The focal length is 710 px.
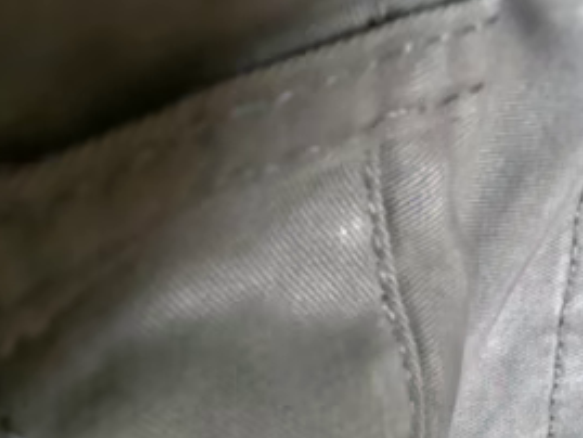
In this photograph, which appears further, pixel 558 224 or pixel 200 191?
pixel 558 224

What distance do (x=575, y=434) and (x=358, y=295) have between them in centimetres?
5.9

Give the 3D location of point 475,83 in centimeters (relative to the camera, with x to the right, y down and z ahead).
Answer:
(2.4, -1.8, 9.3)

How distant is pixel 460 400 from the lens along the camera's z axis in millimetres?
105

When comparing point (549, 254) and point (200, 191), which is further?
point (549, 254)

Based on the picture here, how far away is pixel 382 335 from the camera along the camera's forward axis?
0.093 m

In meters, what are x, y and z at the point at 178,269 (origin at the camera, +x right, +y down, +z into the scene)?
(-0.013, 0.006, 0.081)

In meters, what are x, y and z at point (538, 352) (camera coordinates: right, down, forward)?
(0.041, 0.022, 0.113)

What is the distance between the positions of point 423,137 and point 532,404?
0.176ft

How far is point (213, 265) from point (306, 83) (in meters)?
0.024

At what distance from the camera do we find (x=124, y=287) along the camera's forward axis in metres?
0.080

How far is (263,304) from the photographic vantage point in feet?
0.279

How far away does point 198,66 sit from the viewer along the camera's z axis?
0.080 m

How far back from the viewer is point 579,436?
0.397ft

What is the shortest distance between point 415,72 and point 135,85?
34mm

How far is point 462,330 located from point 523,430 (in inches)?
1.10

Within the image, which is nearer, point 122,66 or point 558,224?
point 122,66

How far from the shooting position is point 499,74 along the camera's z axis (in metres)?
0.094

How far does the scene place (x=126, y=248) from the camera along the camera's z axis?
81mm

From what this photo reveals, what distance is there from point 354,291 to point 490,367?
32 mm

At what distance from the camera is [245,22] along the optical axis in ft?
0.262
